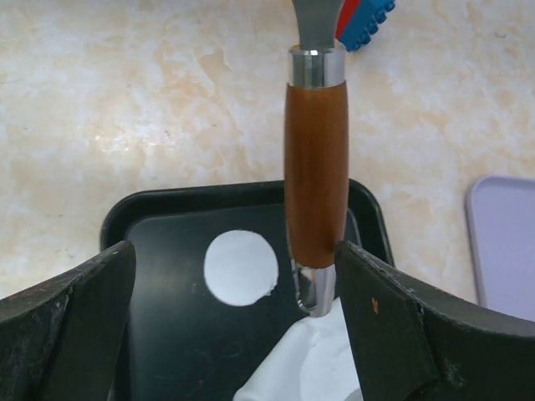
depth check: moving the wooden handle to the dough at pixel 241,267, does it go closer to the camera or farther from it? Answer: Farther
Compared with the wooden handle, is the black tray at pixel 199,342 further right or left in the photo? Answer: Left
To place the wooden handle at the dough, would a person move it down or up in the picture? Answer: Down
